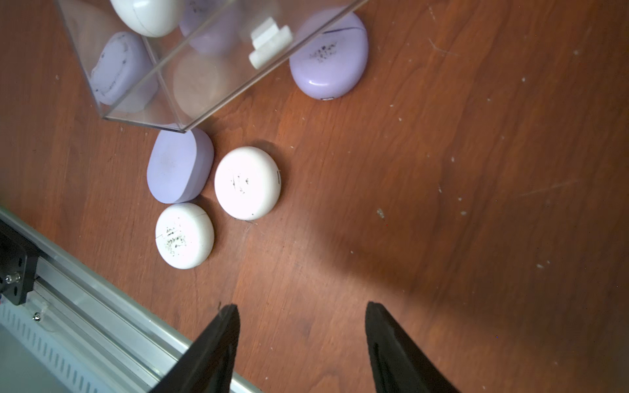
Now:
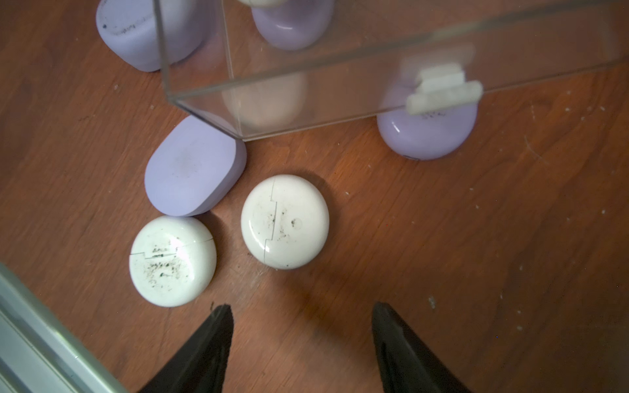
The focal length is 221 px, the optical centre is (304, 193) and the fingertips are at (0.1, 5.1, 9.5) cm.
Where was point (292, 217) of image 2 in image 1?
[245, 177]
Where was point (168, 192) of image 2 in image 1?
[162, 187]
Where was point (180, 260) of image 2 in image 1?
[184, 232]
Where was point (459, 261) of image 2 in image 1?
[396, 172]
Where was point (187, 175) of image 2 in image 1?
[170, 171]
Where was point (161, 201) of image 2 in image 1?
[161, 195]
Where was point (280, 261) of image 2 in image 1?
[248, 213]
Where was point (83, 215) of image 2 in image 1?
[127, 225]
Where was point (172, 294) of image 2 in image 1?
[187, 257]
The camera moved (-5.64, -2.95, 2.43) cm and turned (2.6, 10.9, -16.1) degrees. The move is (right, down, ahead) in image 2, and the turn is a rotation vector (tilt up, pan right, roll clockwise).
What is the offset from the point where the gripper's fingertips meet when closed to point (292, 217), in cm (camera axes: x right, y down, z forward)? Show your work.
Match in image 1: (245, 177)
Lens distortion: small
Without the rotation = (245, 177) rotated by (-2.6, -10.9, 16.1) degrees = (204, 163)
Disparity in x = 204 - 292 = -88 px
Pixels from centre = 204 - 304 = -100 px
Depth = (focal length * move right - pixels from centre * move ahead) / disparity = (221 * (-5.64) - (-100) * 2.43) / (-88) = (-1246.44 - (-243)) / (-88) = -1003.44 / (-88) = 11.4 cm
Right of the camera = (x - centre x) * depth / focal length = (292 - 304) * 11.4 / 221 = -0.6 cm
Down from the camera = (y - centre y) * depth / focal length = (217 - 193) * 11.4 / 221 = 1.2 cm
Offset = (right, down, depth) - fingertips = (-0.6, 1.2, 11.4) - (0.1, 5.1, 9.5) = (-0.7, -3.9, 1.9) cm
Would closing now pinch that exact spot? no
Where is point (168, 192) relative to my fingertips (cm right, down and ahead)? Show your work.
Match in image 1: (162, 187)
Lens distortion: small
Without the rotation = (162, 187) rotated by (-2.6, -10.9, 16.1) degrees = (102, 145)
Disparity in x = 102 - 168 = -66 px
Pixels from centre = 102 - 304 = -202 px
Depth = (focal length * move right - pixels from centre * move ahead) / disparity = (221 * (-5.64) - (-202) * 2.43) / (-66) = (-1246.44 - (-490.86)) / (-66) = -755.58 / (-66) = 11.4 cm
Right of the camera = (x - centre x) * depth / focal length = (168 - 304) * 11.4 / 221 = -7.0 cm
Down from the camera = (y - centre y) * depth / focal length = (192 - 193) * 11.4 / 221 = -0.1 cm
Offset = (right, down, depth) - fingertips = (-7.0, -0.1, 11.4) - (0.1, 5.1, 9.5) = (-7.1, -5.2, 1.9) cm
Would closing now pinch that exact spot? no
